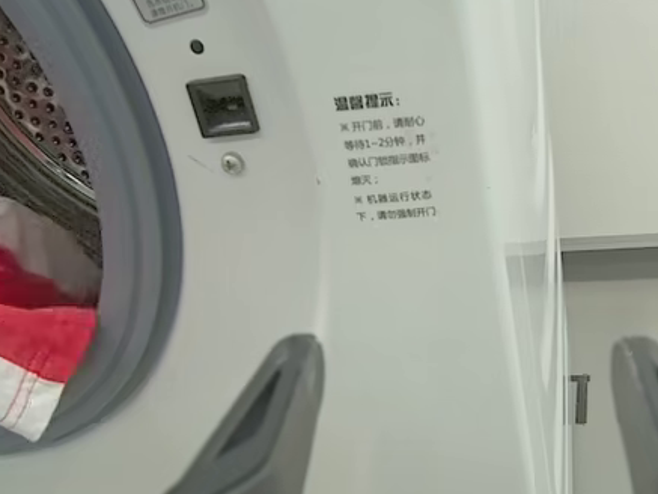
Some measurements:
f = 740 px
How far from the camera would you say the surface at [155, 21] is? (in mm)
255 mm.

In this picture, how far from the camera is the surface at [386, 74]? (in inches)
8.9 in.

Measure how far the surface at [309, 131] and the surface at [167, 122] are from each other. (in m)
0.058 m.

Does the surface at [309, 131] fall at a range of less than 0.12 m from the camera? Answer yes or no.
No.

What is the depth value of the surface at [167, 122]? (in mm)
271 mm.

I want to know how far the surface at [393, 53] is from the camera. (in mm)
222 mm.

